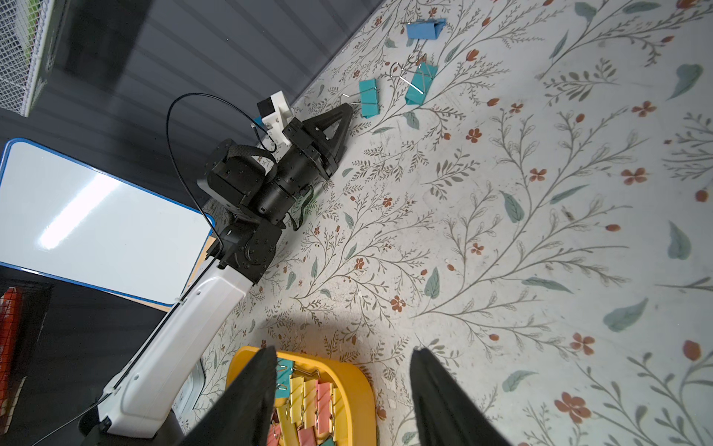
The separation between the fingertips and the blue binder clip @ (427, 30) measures 415 mm.
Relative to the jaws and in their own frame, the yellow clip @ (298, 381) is 69 mm to the left, 266 mm down and 159 mm forward.
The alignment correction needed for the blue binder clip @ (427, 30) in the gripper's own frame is 113 mm to the right and 153 mm up.
